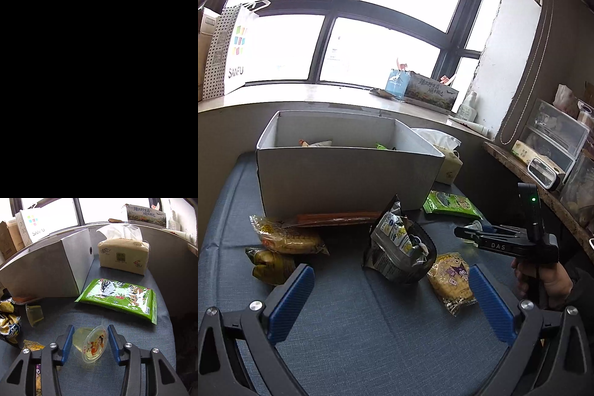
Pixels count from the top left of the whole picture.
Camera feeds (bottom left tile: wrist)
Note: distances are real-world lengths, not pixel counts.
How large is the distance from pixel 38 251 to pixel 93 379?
212 millimetres

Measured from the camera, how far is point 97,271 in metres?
0.261

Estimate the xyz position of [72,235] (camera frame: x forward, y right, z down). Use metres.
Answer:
(0.139, -0.046, -0.114)

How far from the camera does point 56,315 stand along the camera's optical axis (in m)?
0.166

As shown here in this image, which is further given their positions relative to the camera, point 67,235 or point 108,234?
point 67,235

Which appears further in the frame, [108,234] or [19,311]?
[108,234]

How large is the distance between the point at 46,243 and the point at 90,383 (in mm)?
432

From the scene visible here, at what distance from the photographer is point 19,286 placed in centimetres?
18.8

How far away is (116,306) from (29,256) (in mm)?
179

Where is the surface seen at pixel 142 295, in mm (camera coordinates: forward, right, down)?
(159, 79, -4)

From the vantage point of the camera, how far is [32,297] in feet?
0.692

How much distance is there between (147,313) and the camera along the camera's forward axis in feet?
0.424

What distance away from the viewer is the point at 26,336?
13.3 cm

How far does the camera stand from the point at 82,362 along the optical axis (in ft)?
0.345

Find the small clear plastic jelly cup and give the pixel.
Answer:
(91,344)

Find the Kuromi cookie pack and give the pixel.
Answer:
(38,377)

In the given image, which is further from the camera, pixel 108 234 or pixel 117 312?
pixel 108 234

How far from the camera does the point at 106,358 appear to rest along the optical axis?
0.107 metres

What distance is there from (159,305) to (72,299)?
0.180 metres
